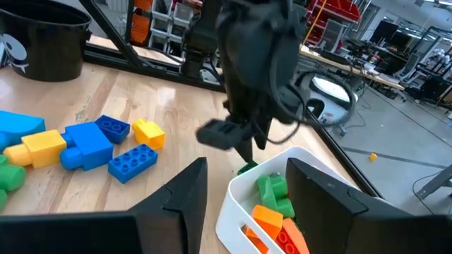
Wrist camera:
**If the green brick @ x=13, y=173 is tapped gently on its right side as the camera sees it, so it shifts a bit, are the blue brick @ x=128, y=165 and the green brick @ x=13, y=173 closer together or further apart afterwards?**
further apart

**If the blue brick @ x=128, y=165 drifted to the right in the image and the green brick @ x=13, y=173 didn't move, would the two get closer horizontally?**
no

